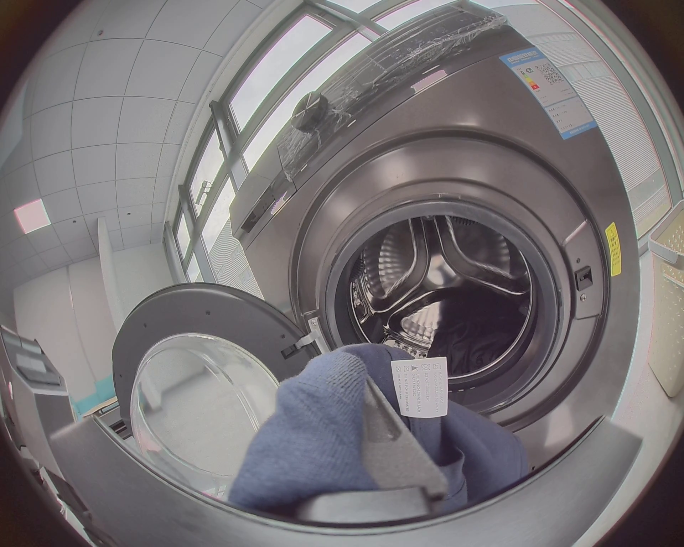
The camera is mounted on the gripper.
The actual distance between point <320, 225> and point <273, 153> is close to 154 millimeters.
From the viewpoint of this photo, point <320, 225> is 260 millimeters away.
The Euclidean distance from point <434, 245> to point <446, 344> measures 245 millimeters.
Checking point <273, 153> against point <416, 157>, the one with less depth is point <416, 157>.
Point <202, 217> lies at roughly 1949 millimeters from the camera.
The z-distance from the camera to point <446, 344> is 392 millimeters.
